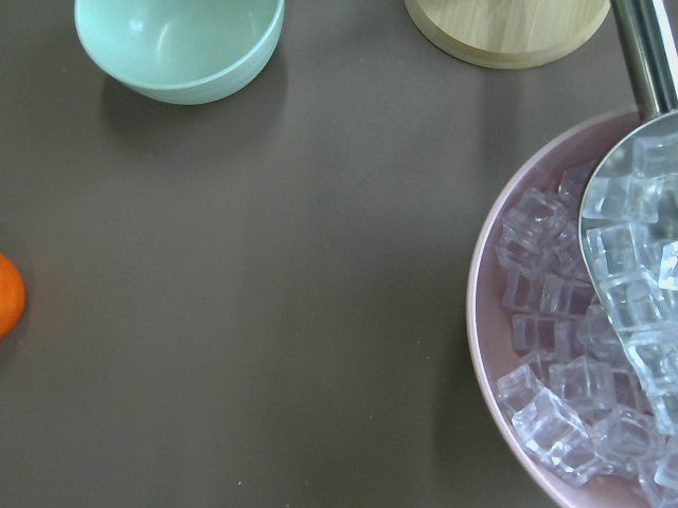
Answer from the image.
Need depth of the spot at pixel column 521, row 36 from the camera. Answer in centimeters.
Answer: Somewhere near 33.5 centimeters.
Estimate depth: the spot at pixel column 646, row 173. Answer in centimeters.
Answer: It's 22.4 centimeters away.
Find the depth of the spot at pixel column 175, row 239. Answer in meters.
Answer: Somewhere near 0.333 meters.
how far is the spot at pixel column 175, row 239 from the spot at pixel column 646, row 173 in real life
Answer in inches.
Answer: Around 10.9 inches, point to point.
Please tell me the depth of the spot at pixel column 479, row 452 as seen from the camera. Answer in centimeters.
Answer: Roughly 29.0 centimeters from the viewpoint.
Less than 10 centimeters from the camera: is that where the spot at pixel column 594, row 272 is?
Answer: No.
